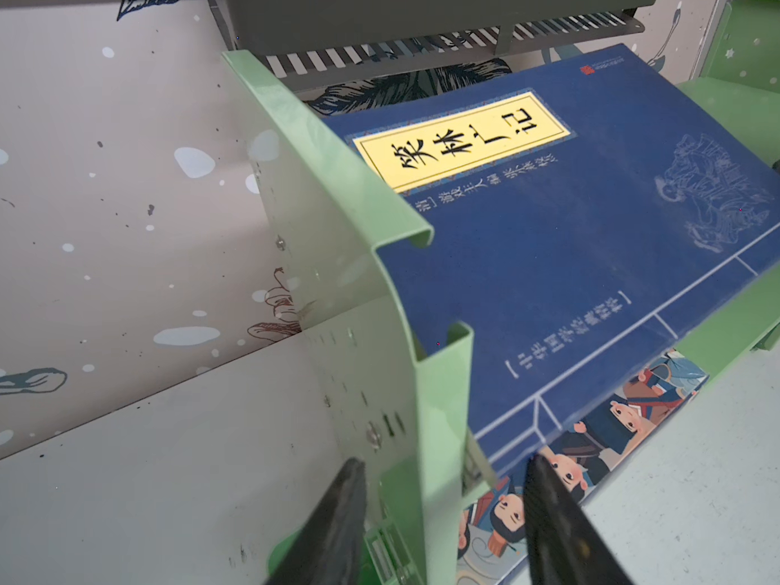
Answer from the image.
Please report the left/right offset of the cartoon-cover book seen at (605, 438) from the gripper. Use a full sentence.
Measured left/right from the fingertips, the cartoon-cover book seen at (605, 438) sits 0.111 meters right.
how far in front of the tool tip is the cartoon-cover book seen at (605, 438), along the approach
Use a full sentence.
For the fingertips to be even with the cartoon-cover book seen at (605, 438), the arm must advance 0.112 meters.
